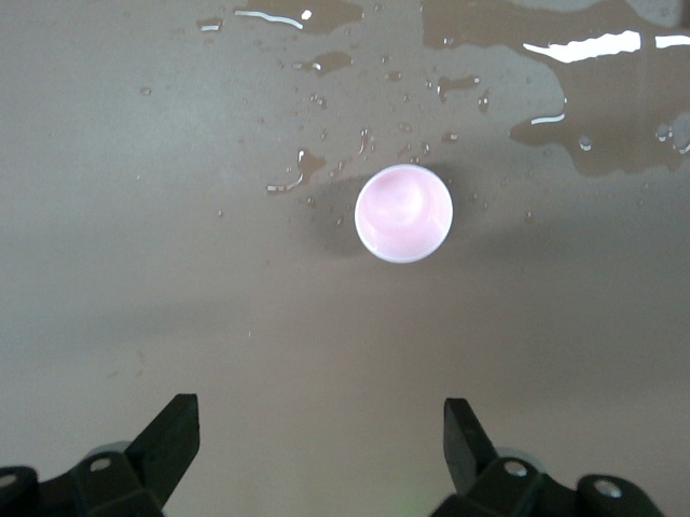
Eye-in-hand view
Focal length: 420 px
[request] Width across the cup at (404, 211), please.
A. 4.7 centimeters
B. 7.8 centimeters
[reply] B
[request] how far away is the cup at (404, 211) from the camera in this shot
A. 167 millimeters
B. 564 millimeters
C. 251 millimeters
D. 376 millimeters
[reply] D
